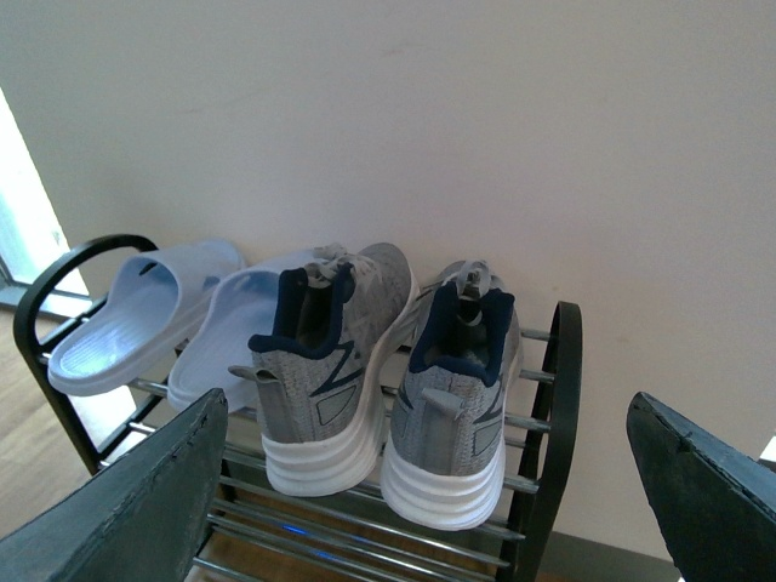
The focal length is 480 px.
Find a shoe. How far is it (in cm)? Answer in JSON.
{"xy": [443, 463], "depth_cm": 28.1}
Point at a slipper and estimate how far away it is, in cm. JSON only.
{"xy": [123, 330], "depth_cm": 44.9}
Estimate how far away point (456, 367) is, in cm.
27.1
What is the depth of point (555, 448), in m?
0.299
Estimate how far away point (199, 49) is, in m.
0.470
